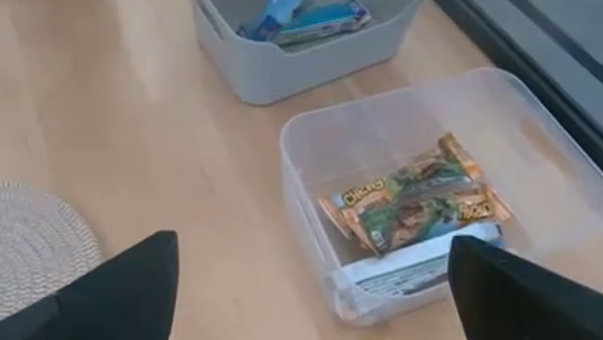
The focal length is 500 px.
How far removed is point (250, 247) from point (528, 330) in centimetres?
30.0

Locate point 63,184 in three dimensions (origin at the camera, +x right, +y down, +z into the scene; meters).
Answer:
(-0.190, 0.011, 0.382)

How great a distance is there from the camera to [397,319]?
35.2 centimetres

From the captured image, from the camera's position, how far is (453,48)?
0.53 metres

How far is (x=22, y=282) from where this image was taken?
1.073 ft

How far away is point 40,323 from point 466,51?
1.725 ft

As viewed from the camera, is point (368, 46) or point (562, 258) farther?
point (368, 46)

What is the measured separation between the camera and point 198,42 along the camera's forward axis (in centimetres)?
49.0

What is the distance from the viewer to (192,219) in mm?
378

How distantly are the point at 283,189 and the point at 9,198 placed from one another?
0.690ft

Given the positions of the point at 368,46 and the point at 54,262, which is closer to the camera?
the point at 54,262

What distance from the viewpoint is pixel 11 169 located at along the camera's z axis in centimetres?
38.4

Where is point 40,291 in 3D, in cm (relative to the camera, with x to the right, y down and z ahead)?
(-17.9, 8.3, 32.5)

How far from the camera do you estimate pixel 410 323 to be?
0.35 metres

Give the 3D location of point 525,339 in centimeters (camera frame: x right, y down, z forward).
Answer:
(3.7, 2.8, 8.3)

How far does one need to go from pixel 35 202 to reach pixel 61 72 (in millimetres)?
145

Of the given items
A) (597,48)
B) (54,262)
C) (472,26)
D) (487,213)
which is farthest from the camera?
(597,48)

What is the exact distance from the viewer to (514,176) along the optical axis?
0.43 m

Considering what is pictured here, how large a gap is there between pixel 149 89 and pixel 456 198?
281mm

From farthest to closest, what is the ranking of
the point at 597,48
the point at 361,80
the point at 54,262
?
the point at 597,48 → the point at 361,80 → the point at 54,262

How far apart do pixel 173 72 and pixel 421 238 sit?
10.66 inches

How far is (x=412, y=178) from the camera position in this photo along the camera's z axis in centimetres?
39.7

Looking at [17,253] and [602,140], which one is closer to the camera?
[17,253]
